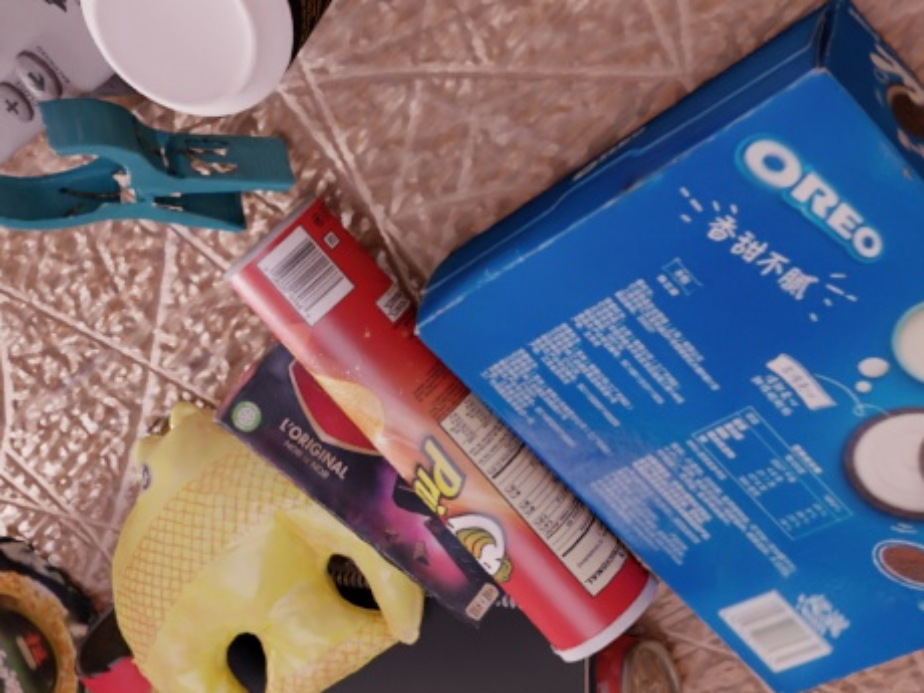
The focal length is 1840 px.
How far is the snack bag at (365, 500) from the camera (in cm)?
79.7
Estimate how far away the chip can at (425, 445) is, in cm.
75.8
